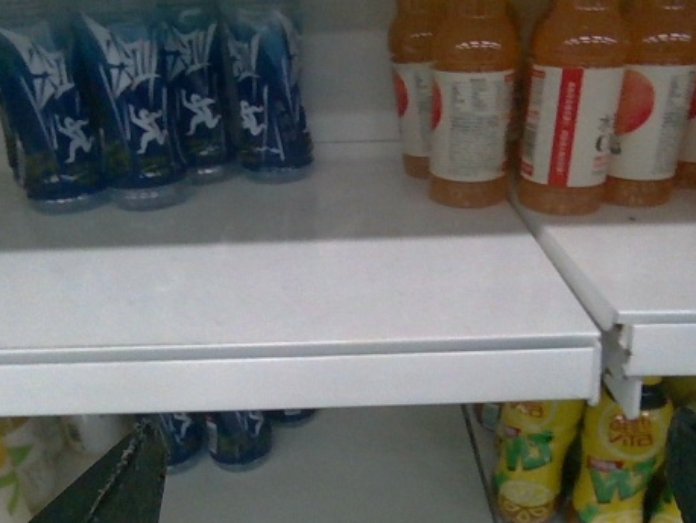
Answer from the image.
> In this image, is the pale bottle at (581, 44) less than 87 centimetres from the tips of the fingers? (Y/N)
Y
